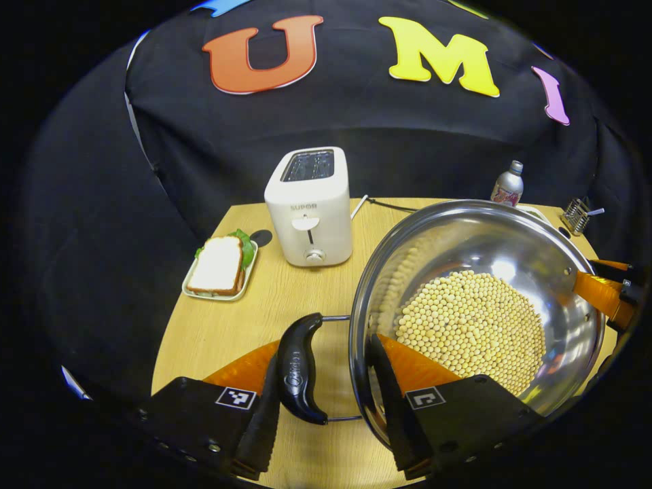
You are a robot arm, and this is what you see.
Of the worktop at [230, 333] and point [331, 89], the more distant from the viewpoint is point [331, 89].
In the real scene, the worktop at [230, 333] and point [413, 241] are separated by 0.29m, point to point.
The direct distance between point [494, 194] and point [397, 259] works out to 0.36m.
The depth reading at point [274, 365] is 0.10m.
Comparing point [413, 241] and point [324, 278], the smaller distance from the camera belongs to point [413, 241].
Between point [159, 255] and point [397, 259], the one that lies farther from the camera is point [159, 255].
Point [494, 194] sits 0.33m from the camera.
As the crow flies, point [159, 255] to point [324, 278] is 0.53m.
